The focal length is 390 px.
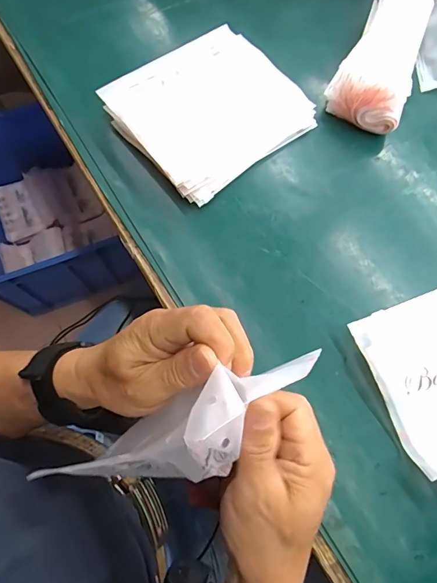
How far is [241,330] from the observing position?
0.27m

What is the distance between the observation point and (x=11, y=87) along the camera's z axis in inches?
53.59

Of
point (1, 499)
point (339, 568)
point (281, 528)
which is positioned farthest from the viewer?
point (339, 568)

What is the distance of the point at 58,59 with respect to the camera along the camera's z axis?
1.599ft

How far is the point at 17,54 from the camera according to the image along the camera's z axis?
1.626 feet

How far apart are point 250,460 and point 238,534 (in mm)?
42

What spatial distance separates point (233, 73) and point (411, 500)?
0.49 meters

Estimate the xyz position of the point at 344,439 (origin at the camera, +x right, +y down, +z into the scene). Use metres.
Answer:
(0.115, 0.135, 0.357)

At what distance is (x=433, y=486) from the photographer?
349 millimetres

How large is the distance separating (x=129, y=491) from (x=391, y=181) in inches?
17.48

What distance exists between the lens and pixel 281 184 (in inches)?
17.47

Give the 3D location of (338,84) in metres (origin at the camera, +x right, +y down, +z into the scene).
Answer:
(0.138, -0.238, 0.445)

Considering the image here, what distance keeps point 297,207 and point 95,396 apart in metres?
0.29

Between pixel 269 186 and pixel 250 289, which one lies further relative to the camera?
pixel 269 186

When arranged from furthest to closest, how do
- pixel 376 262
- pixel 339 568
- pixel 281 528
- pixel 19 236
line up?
pixel 19 236 > pixel 376 262 > pixel 339 568 > pixel 281 528

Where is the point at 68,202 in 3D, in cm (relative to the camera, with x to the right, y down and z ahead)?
(-47.5, -28.3, 124.8)

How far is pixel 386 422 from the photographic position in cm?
36.6

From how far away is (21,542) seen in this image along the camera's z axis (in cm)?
23.0

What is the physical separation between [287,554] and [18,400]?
22.5 centimetres

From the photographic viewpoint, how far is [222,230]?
0.42 meters

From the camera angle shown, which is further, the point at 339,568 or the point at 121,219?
the point at 121,219

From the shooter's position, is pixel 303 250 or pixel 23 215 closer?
pixel 303 250

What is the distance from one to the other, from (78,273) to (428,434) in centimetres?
84.6
